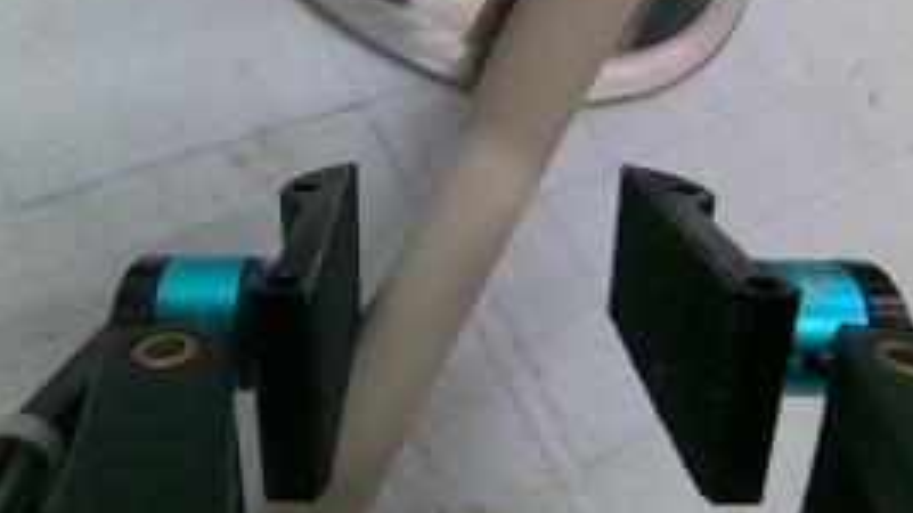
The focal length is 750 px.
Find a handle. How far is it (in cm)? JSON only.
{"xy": [548, 111], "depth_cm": 12.0}
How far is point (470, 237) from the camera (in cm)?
10.7
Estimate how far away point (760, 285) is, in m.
0.072
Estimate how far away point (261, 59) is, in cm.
14.3
